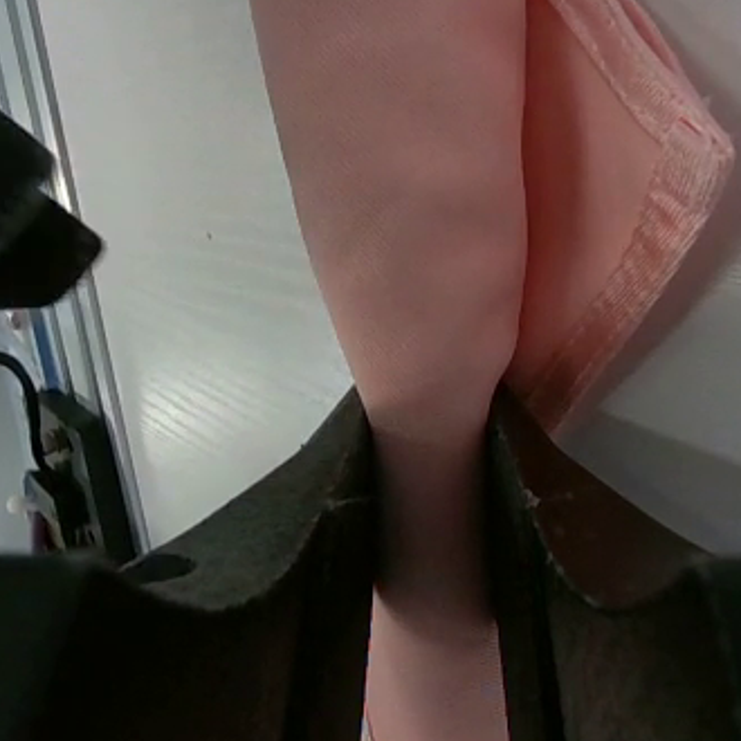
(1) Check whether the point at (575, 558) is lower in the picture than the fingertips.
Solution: yes
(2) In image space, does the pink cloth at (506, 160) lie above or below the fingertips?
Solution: above
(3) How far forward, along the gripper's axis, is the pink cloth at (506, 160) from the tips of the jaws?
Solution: about 0.8 cm
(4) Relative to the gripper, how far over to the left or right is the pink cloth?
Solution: right by 1.1 cm
